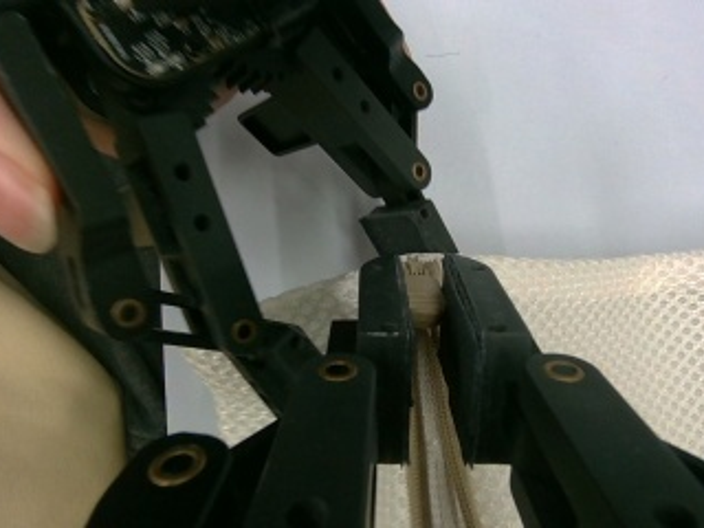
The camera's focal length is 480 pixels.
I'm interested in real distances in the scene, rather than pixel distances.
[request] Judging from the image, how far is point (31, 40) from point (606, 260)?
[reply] 16.5 centimeters.
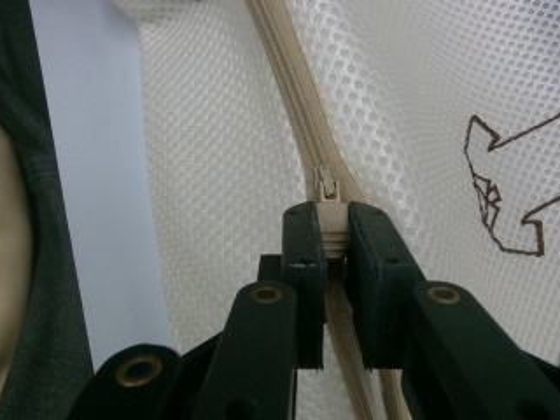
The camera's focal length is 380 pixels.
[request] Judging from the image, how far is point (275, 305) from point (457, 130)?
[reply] 12.6 centimeters.
